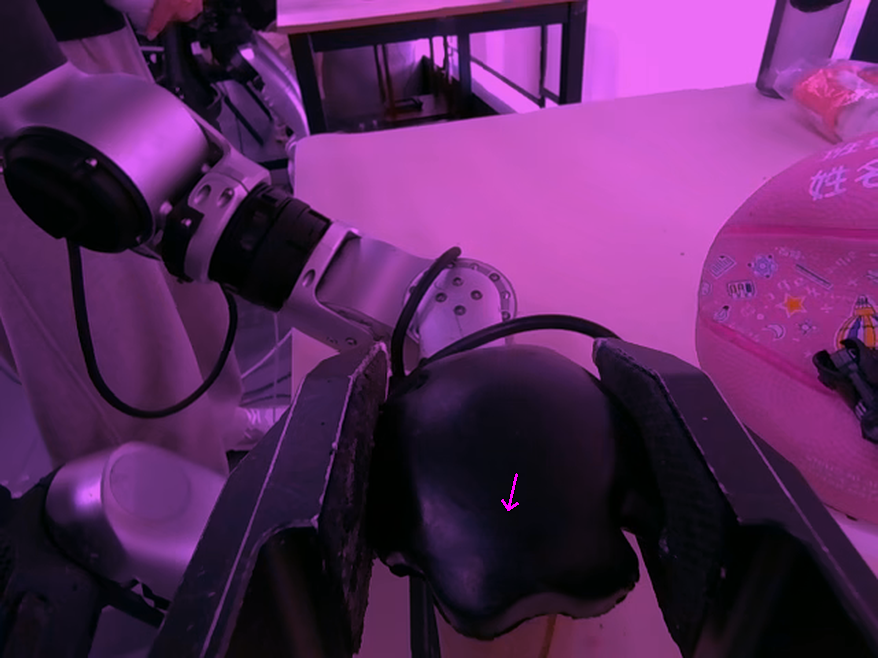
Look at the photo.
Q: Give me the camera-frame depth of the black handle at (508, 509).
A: 6.8 centimetres.
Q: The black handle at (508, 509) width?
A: 3.6 centimetres.
